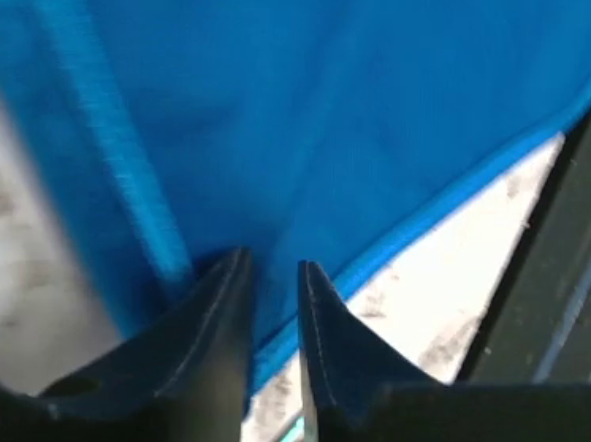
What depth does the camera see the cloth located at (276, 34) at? roughly 13.4 cm
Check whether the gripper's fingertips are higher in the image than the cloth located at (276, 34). nope
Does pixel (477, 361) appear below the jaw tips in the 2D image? yep
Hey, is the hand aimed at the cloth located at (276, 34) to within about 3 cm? nope
